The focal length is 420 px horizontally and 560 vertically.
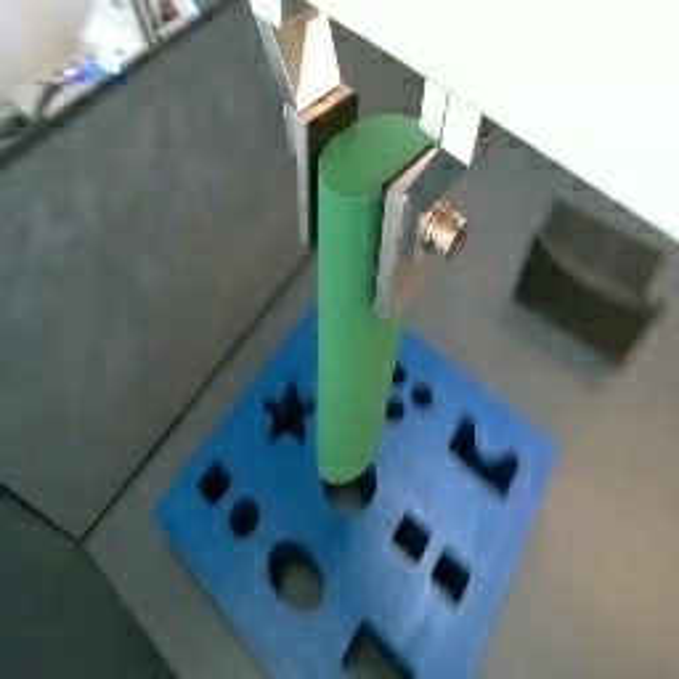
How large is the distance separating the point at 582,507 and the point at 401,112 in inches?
16.81

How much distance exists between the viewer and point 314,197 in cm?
13.8

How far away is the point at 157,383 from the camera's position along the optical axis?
1.281 ft

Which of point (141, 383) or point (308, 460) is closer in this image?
point (308, 460)

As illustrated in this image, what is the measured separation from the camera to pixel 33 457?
0.333m

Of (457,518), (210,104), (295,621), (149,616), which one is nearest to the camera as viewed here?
(295,621)

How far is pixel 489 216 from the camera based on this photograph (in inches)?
20.42

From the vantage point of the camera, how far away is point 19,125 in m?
0.663

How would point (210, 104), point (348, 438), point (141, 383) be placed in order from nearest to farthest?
1. point (348, 438)
2. point (141, 383)
3. point (210, 104)

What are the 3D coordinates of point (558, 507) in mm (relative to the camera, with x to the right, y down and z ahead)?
(196, 107, 357)

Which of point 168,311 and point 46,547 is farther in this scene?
point 168,311

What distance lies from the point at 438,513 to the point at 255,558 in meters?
0.136

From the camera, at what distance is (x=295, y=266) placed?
0.481 metres

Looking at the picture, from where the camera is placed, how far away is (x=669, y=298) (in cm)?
45.3

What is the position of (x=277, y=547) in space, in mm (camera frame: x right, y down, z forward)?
(-40, 114, 307)

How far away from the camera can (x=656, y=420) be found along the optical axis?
390mm

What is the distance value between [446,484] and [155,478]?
25.8 cm

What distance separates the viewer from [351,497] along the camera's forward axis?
14.18 inches

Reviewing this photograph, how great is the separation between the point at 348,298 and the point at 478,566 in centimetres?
21.0

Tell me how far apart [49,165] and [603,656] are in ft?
1.719

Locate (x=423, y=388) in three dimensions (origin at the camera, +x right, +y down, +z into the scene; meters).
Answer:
(0.079, 0.030, 0.359)

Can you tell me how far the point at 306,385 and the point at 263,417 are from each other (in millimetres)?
42
